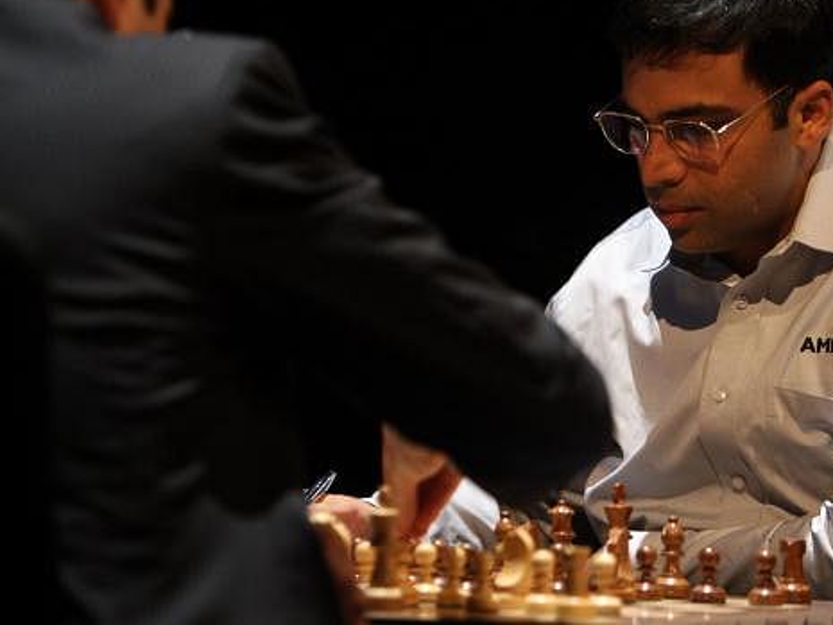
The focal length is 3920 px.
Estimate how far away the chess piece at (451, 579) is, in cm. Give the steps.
Endpoints: (455, 546), (450, 612)
Physical span ≈ 6.9 cm
Span in the image = √((455 - 450)² + (612 - 546)²) = 66 px
Distance = focal length · physical span / span in the image = 3920 · 6.9 / 66 = 409.8 cm
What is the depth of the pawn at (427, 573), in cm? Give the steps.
Endpoints: (424, 542), (427, 603)
Physical span ≈ 6.8 cm
Span in the image = √((427 - 424)² + (603 - 542)²) = 61 px
Distance = focal length · physical span / span in the image = 3920 · 6.8 / 61 = 437.0 cm
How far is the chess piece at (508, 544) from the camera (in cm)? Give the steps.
Endpoints: (509, 512), (509, 585)
Physical span ≈ 9.6 cm
Span in the image = 585 - 512 = 73 px
Distance = focal length · physical span / span in the image = 3920 · 9.6 / 73 = 515.5 cm
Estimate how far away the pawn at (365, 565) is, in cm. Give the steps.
Endpoints: (364, 540), (364, 586)
Physical span ≈ 5.1 cm
Span in the image = 586 - 540 = 46 px
Distance = focal length · physical span / span in the image = 3920 · 5.1 / 46 = 434.6 cm
